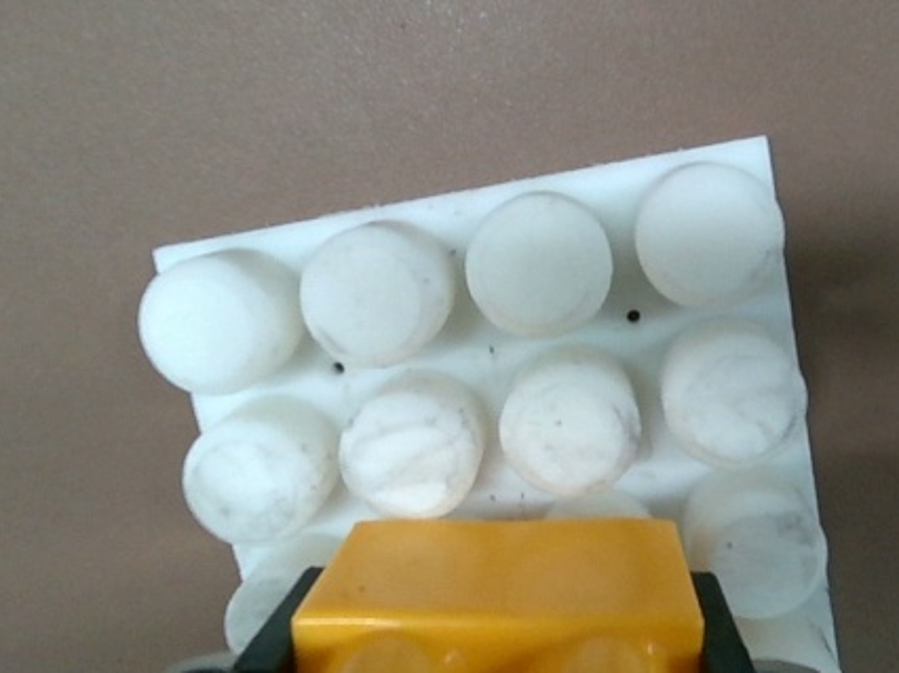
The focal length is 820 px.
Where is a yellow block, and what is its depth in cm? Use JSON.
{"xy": [482, 657], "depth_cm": 11.4}
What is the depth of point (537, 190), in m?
0.152
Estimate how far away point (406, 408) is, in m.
0.150
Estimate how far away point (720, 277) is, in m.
0.152
